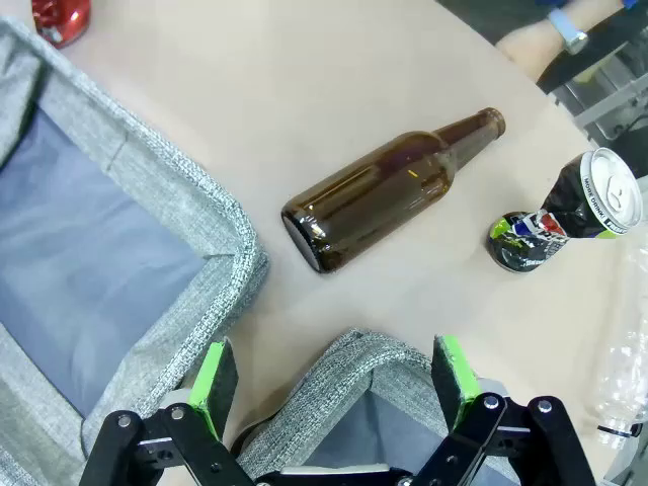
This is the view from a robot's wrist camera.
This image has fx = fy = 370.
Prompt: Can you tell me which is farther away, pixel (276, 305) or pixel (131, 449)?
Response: It would be pixel (276, 305).

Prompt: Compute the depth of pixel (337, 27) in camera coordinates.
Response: It's about 29.5 cm away.

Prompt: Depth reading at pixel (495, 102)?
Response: About 30.8 cm from the camera.

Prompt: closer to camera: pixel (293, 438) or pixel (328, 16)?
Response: Closer: pixel (293, 438)

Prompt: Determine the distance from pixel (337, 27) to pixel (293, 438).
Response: roughly 32.5 cm

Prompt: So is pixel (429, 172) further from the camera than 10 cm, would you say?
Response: yep

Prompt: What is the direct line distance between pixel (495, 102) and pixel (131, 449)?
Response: Close to 37.1 cm.

